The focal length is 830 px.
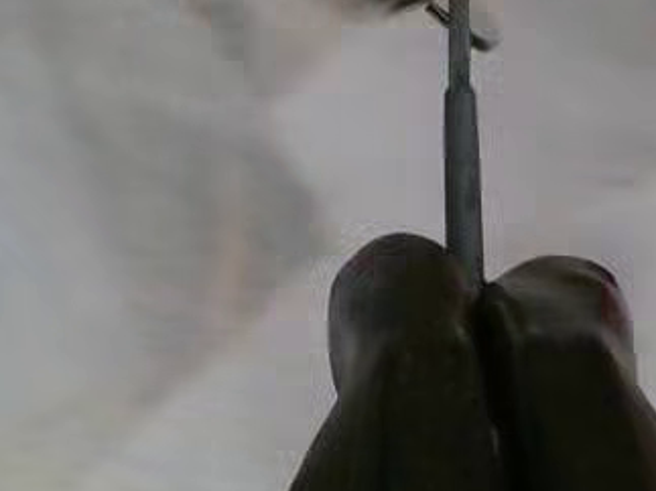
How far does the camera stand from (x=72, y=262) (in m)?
0.774

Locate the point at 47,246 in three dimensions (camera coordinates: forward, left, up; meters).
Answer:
(0.783, 0.255, -0.001)

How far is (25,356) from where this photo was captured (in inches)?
30.60

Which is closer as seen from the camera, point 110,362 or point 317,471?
point 317,471

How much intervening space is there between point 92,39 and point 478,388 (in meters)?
0.790

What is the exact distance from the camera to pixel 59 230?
0.782 m

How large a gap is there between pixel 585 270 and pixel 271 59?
26.60 inches

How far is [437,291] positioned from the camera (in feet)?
0.268

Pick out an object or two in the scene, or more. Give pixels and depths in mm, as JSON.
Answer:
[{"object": "marble floor", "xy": [3, 274], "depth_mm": 791}]

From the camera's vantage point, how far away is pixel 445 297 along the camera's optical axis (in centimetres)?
8.1

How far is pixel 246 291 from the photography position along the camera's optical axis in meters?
0.704

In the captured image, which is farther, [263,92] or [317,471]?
[263,92]

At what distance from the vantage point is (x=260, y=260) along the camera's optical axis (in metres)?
0.703

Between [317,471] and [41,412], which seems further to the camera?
[41,412]

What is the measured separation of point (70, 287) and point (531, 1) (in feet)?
1.625

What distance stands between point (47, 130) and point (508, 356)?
0.782 meters

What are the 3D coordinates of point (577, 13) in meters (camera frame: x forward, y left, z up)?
(0.747, -0.231, 0.216)

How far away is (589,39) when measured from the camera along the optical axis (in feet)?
2.429
